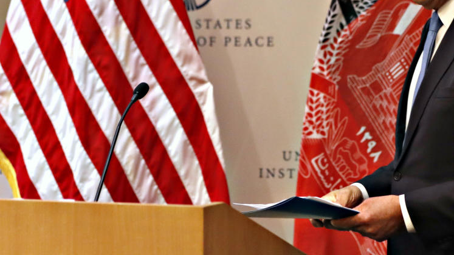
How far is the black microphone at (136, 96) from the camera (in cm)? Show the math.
Edges: (147, 83), (93, 201)
Real size parallel to the image plane ≈ 25.8 cm
Size in the image = sqrt((147 - 93)^2 + (201 - 83)^2) = 130 px
Focal length ≈ 2520 px
Depth = focal length * real size / size in the image = 2520 * 25.8 / 130 = 500.1 cm
